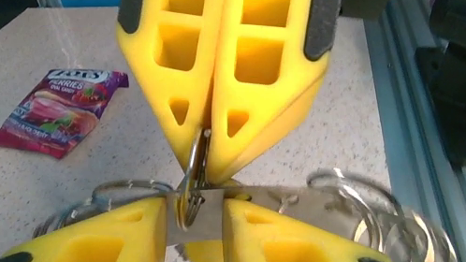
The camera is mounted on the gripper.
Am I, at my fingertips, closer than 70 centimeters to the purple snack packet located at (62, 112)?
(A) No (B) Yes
B
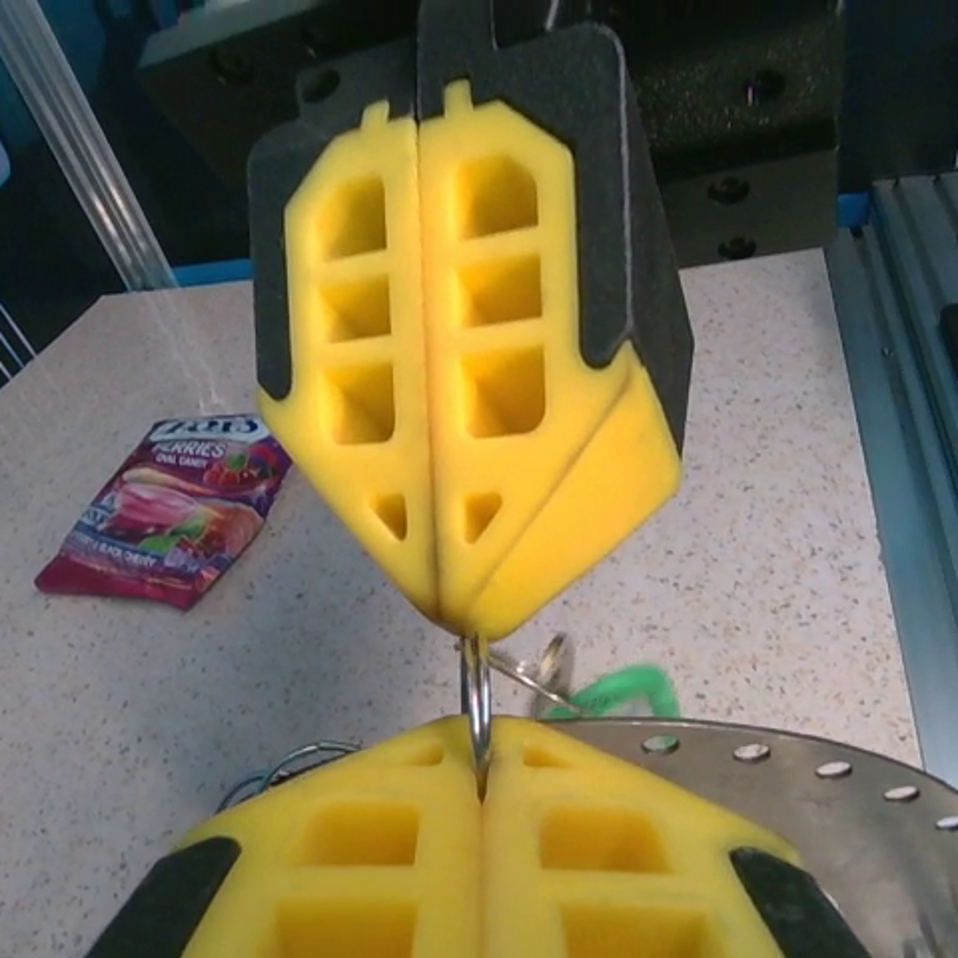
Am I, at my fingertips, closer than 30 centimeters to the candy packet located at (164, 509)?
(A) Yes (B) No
B
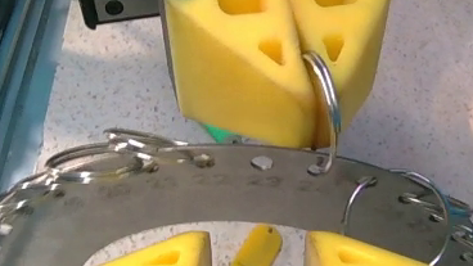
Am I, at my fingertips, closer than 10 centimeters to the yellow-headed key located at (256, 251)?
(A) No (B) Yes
A
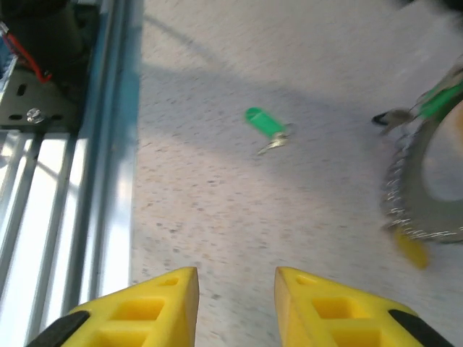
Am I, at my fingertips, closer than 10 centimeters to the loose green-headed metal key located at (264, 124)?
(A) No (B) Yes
A
